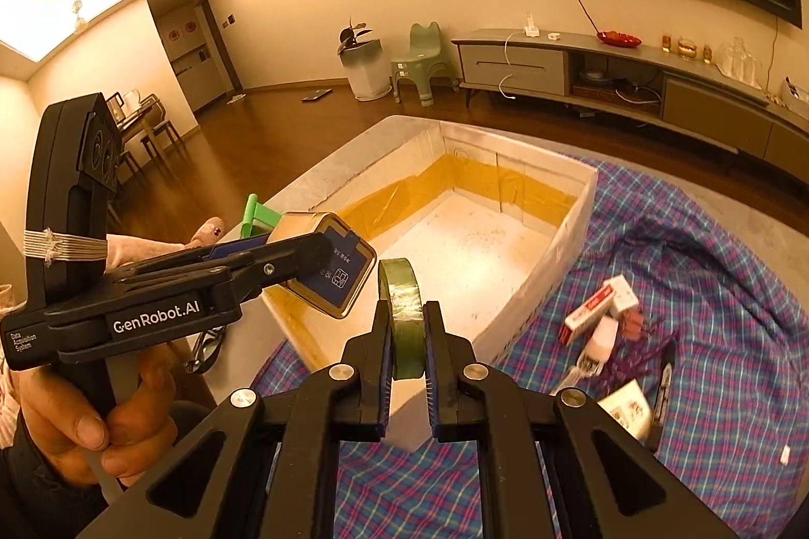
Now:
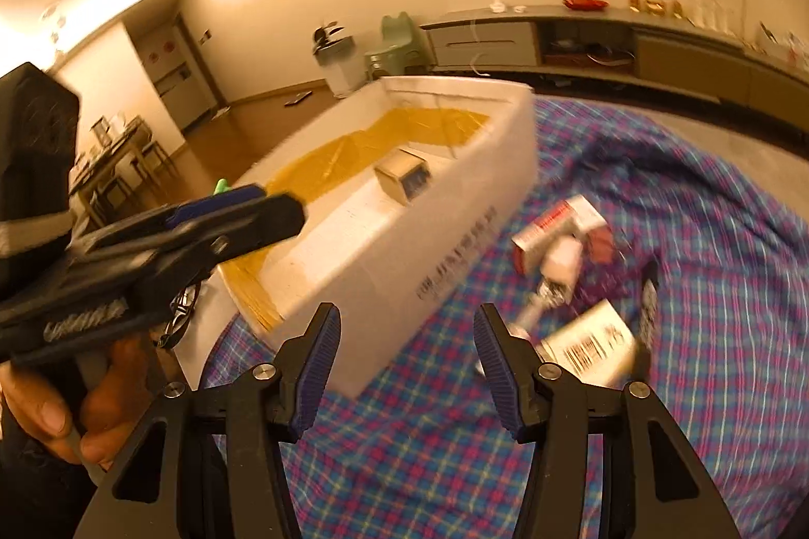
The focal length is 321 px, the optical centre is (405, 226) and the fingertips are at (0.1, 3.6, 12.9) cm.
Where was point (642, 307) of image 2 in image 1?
[660, 385]
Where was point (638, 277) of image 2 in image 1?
[658, 355]
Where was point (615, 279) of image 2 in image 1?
[640, 357]
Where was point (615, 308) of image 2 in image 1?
[639, 385]
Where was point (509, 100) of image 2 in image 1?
[574, 178]
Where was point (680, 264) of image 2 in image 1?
[693, 345]
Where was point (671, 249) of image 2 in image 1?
[688, 331]
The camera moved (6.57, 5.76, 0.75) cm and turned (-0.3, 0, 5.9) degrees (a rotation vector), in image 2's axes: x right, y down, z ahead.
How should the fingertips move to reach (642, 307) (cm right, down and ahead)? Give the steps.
In image 1: (660, 385)
Lens distortion: too large to triangulate
Estimated depth ≈ 18.0 cm
Right of the camera ≈ 17.2 cm
Down from the camera ≈ 5.8 cm
From the fingertips = (right, down, depth) − fingertips = (17.2, 5.8, 18.0) − (0.1, 3.6, 12.9) = (17.1, 2.2, 5.1) cm
Between the fingers? no
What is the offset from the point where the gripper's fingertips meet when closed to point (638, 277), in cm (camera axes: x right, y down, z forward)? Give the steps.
In image 1: (658, 355)
Lens distortion: too large to triangulate
Estimated depth ≈ 21.7 cm
Right of the camera ≈ 19.8 cm
Down from the camera ≈ 4.3 cm
From the fingertips = (right, down, depth) − fingertips = (19.8, 4.3, 21.7) − (0.1, 3.6, 12.9) = (19.7, 0.7, 8.8) cm
Between the fingers? no
